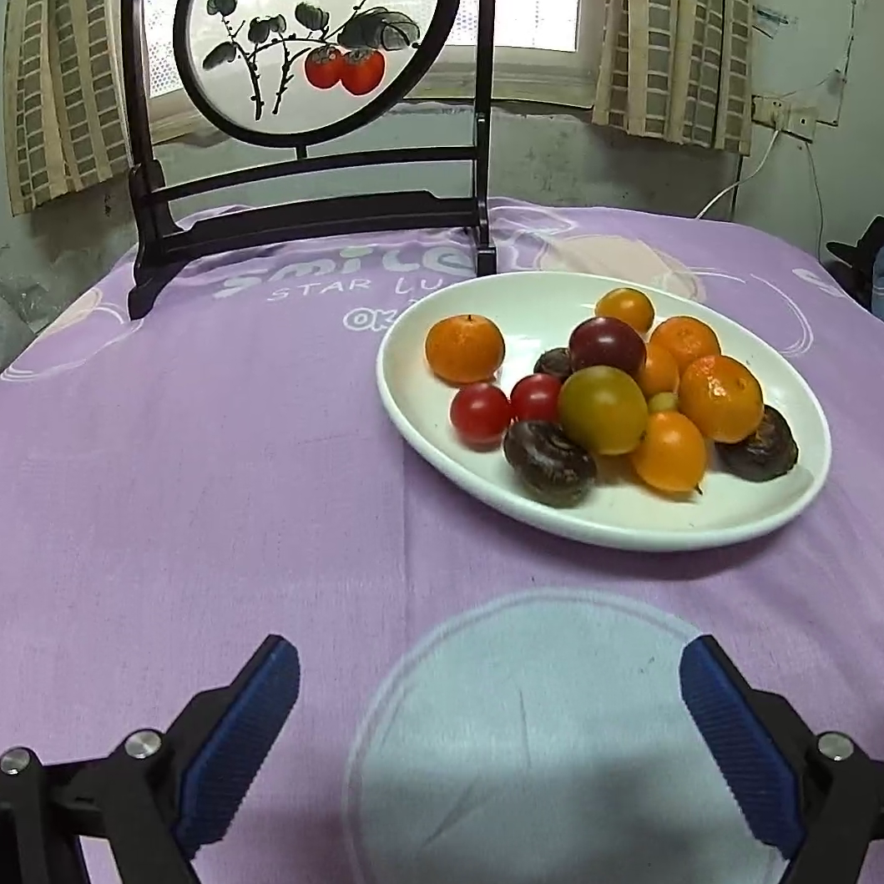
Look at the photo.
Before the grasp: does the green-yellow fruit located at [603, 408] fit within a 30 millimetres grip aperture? No.
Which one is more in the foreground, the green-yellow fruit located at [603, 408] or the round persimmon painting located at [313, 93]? The green-yellow fruit.
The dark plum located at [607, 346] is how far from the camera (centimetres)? 23 centimetres.
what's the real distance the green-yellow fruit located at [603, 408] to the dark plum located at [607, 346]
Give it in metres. 0.04 metres.
